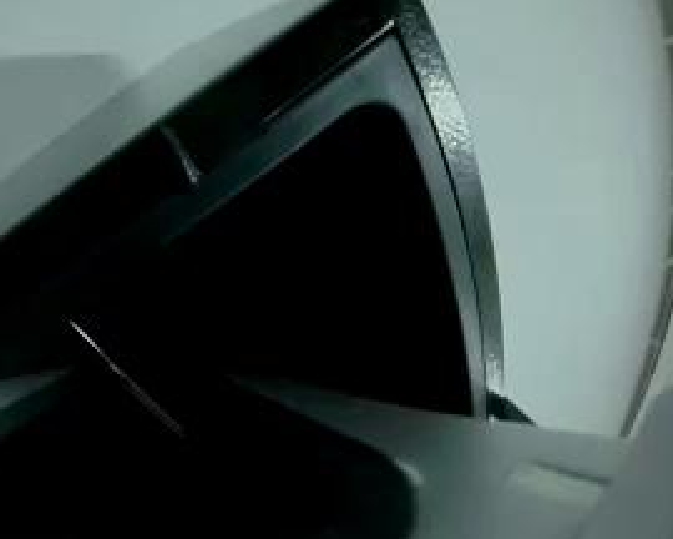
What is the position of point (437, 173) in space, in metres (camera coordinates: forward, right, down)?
(0.166, 0.044, -0.038)

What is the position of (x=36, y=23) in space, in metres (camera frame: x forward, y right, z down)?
(0.293, -0.344, -0.305)

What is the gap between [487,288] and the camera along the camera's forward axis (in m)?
0.225

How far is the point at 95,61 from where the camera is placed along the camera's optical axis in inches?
14.09

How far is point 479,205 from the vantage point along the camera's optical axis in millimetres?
192

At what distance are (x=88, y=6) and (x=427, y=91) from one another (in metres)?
0.452

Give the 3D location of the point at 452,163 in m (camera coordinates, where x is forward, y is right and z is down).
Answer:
(0.168, 0.051, -0.043)

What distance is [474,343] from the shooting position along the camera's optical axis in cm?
24.3

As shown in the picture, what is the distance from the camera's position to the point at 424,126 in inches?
5.94

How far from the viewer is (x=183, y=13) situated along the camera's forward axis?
39.5 centimetres

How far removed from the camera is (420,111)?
0.480ft

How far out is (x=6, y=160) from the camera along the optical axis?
34.0 centimetres

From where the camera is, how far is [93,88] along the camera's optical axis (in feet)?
1.216
